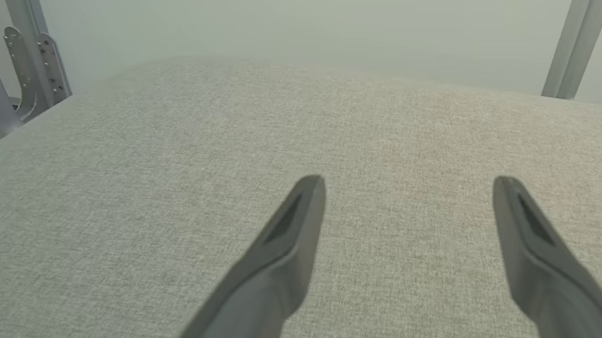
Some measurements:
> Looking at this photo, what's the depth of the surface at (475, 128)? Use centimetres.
34.3 cm
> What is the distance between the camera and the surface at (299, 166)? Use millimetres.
302 mm
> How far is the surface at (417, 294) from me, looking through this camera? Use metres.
0.212 m
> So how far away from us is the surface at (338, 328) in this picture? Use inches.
7.9 in
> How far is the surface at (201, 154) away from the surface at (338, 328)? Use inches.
6.7 in
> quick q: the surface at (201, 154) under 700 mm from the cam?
yes
